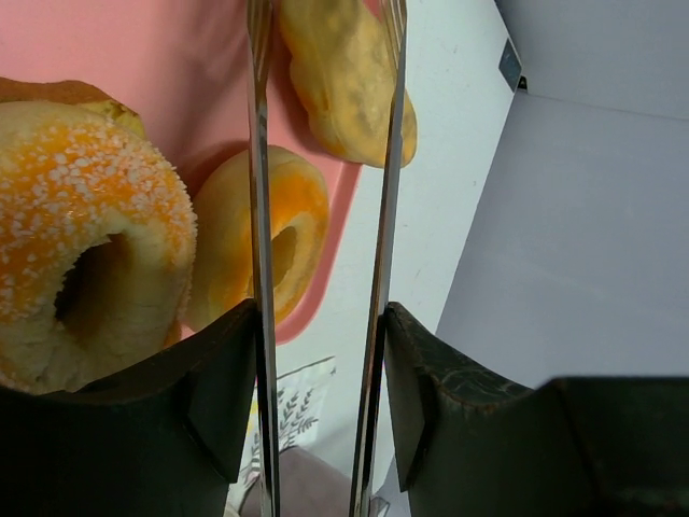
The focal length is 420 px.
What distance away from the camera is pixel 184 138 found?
181mm

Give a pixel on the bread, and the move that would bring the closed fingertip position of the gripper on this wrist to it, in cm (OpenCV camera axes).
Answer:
[347,78], offset (1.0, -10.4, 5.0)

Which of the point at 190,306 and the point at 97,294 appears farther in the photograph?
the point at 190,306

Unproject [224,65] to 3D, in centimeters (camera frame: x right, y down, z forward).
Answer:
(-4.9, -8.7, 18.4)

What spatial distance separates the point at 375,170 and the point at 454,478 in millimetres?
288

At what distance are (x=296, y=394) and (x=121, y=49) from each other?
0.907ft

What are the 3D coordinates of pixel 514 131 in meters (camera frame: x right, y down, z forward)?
(0.275, -0.202, 0.649)

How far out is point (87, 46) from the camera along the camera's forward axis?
0.456 ft

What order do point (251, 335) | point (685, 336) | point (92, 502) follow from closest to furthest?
1. point (92, 502)
2. point (251, 335)
3. point (685, 336)

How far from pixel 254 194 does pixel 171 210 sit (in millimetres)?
26

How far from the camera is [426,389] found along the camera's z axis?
7.5cm

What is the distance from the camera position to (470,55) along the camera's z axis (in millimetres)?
410

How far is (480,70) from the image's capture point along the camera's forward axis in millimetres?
447

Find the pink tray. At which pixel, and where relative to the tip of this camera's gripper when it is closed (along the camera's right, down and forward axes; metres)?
(172, 75), offset (-0.060, -0.091, 0.017)

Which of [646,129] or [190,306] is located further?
[646,129]

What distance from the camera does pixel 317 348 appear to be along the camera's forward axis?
35.4 cm

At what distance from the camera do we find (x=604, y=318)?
603 millimetres

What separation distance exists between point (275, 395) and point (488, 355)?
0.628 metres

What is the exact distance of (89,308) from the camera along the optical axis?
0.397ft
